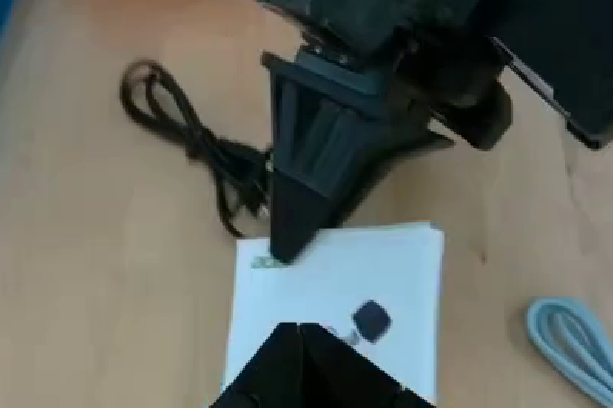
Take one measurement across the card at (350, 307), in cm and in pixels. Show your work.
Physical size ≈ 8.6 cm
Edges: (233, 299), (438, 313)
Apparent size = √((438 - 233)² + (313 - 299)²) = 205 px
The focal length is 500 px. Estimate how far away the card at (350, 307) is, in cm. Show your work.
Distance = focal length × physical size / apparent size = 500 × 8.6 / 205 = 21.0 cm
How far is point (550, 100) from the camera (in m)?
0.151
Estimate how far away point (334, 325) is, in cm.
20.4
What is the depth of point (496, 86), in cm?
20.8
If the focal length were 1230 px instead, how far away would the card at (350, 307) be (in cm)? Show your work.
Distance = focal length × physical size / apparent size = 1230 × 8.6 / 205 = 51.6 cm
